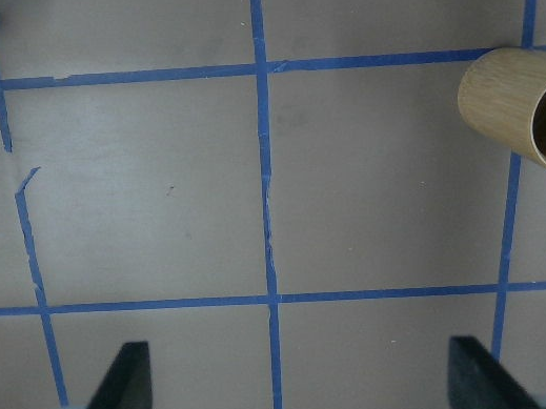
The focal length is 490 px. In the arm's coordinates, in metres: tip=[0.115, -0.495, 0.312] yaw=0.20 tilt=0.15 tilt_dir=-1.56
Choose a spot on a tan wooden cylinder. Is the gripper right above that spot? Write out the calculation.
Tan wooden cylinder: at (527, 99)
Where the gripper would land: (281, 156)
Gap right in the image ≈ 0.164 m
Gap up in the image ≈ 0.063 m
Image right, in the arm's axes = (cos(yaw), sin(yaw)) = (cos(0.20), sin(0.20)) = (0.980, 0.199)
Image up, in the arm's axes = (-sin(yaw), cos(yaw)) = (-0.199, 0.980)
Move = gap right × image right + gap up × image up = 0.164 × (0.980, 0.199) + 0.063 × (-0.199, 0.980) = (0.148, 0.094) m
Target = tip + move = (0.115, -0.495) + (0.148, 0.094) = (0.263, -0.401) m
Length of the move = √(0.148² + 0.094²) = 0.175 m
Lined up (within 0.02 m)? 0.175 ≥ 0.02, so no
